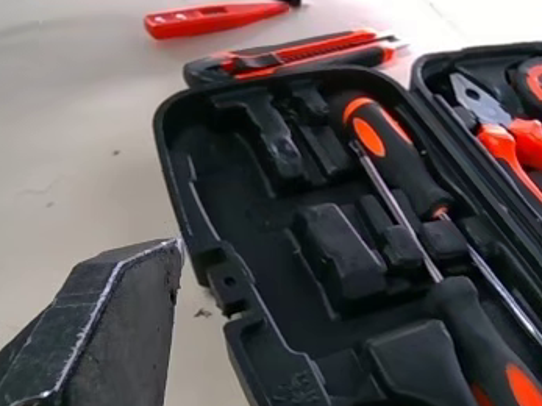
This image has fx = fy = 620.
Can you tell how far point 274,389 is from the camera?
approximately 8.2 in
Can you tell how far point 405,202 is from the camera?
approximately 10.7 in
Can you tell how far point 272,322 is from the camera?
approximately 9.0 in
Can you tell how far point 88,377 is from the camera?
approximately 2.5 in
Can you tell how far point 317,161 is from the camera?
approximately 11.5 in
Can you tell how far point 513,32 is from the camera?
approximately 16.2 in
